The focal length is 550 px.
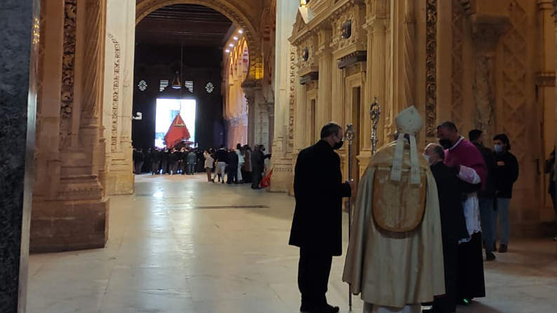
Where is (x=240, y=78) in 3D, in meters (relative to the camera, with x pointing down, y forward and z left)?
(-4.78, 33.85, 2.29)

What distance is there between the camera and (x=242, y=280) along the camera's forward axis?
5.77m

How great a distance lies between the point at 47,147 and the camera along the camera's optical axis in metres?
7.38

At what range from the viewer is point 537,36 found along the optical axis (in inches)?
367

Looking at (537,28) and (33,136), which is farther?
(537,28)

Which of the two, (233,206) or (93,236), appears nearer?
(93,236)

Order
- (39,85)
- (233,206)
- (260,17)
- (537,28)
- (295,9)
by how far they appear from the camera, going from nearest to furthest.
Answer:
(39,85), (537,28), (233,206), (295,9), (260,17)

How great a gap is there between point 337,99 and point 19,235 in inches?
493

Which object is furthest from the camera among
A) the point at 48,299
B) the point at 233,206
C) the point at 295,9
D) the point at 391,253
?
the point at 295,9

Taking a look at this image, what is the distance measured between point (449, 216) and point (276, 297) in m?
1.73

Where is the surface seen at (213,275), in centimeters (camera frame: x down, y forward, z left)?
(127, 600, 69)

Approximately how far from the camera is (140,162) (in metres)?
31.5

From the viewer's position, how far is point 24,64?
223cm

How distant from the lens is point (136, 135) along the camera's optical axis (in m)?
39.8

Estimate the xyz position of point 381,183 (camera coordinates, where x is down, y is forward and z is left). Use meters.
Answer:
(0.21, 4.26, -0.80)

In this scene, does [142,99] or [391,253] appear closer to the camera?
[391,253]

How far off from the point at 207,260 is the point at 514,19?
6.56 meters

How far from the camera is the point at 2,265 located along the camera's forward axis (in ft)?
7.12

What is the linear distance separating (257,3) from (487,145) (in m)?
19.4

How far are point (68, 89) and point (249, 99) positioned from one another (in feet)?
65.8

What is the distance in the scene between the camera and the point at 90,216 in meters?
7.55

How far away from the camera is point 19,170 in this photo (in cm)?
221

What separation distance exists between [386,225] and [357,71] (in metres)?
9.22
